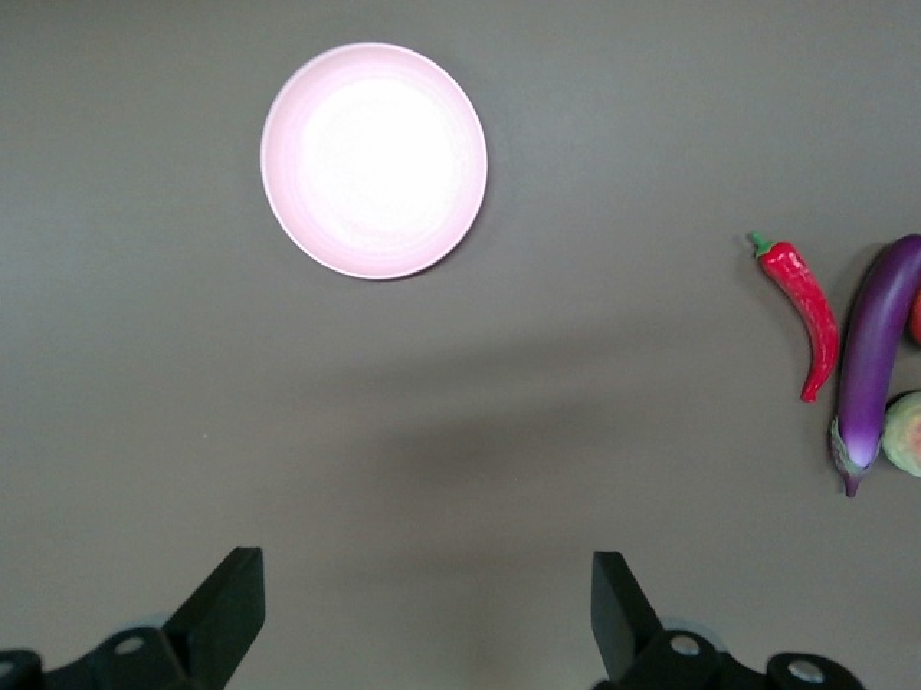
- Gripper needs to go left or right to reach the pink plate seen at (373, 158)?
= left
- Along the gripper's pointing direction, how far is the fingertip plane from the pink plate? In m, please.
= 0.352
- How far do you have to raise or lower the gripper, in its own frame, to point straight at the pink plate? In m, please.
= 0.204 up
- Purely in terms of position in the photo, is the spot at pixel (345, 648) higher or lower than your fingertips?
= lower
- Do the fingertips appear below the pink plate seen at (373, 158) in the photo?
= yes
